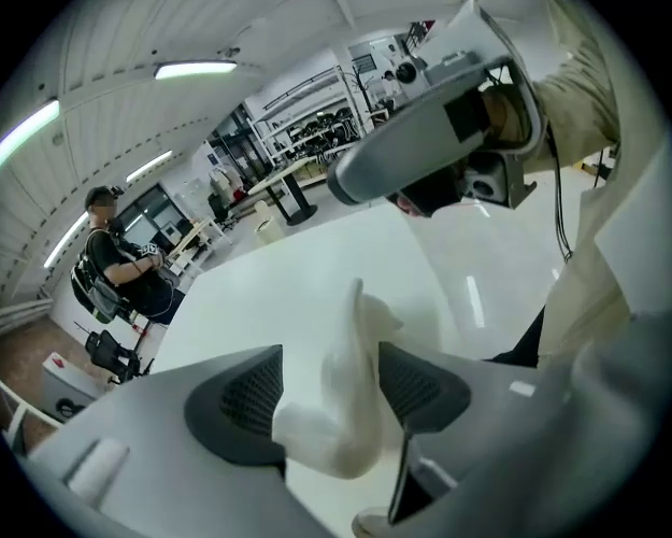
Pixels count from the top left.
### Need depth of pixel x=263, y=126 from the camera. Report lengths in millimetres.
2954

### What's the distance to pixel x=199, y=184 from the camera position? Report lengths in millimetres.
3994

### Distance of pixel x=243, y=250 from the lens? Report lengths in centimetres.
282.6

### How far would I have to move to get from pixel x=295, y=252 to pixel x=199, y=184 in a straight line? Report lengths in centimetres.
625.9

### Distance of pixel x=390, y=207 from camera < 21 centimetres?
Nope

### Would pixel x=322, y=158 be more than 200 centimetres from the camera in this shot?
Yep

